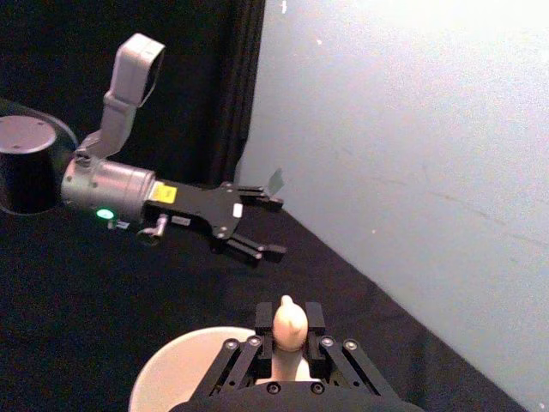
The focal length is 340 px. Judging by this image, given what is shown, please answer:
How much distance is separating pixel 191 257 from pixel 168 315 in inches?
5.39

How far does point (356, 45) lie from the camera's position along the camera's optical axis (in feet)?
1.975

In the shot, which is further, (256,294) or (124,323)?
(256,294)

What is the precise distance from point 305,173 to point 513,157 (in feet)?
1.333

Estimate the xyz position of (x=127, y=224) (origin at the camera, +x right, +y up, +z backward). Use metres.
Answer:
(-0.154, -0.019, -0.356)

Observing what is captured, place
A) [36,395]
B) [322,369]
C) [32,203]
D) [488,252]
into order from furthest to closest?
[488,252], [32,203], [36,395], [322,369]

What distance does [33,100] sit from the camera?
76.8 centimetres

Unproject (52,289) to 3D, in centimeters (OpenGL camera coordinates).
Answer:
(-24.8, -9.4, -37.7)

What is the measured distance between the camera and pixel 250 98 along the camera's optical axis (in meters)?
0.945

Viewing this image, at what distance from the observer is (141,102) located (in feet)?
0.871

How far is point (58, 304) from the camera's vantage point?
0.359 meters

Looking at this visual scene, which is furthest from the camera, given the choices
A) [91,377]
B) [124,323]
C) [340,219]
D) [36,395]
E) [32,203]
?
[340,219]

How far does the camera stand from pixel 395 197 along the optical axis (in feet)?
1.740

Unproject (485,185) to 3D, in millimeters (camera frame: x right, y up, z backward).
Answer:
(261, 25, -412)

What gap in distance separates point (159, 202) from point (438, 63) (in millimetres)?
414

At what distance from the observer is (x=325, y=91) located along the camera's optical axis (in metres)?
0.677

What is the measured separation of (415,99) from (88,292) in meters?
0.508

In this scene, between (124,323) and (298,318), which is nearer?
(298,318)

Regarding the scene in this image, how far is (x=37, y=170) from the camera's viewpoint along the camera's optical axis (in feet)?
0.993

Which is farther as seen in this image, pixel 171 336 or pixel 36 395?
pixel 171 336

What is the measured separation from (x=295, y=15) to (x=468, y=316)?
699 mm

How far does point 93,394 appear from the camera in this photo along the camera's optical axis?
0.276 metres

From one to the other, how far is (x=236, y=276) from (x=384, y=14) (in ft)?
1.576
